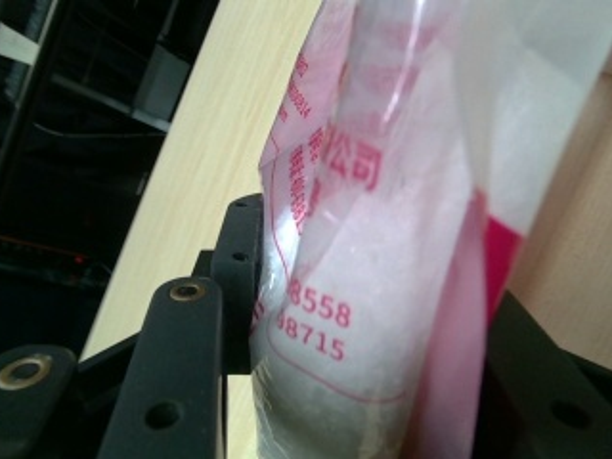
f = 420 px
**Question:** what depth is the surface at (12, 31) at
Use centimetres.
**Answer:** approx. 121.7 centimetres

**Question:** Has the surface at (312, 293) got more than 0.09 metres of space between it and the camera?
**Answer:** nope

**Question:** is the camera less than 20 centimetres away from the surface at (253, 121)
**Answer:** nope

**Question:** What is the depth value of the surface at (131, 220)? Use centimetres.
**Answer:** approx. 164.3 centimetres

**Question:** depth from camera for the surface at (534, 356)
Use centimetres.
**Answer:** approx. 6.4 centimetres

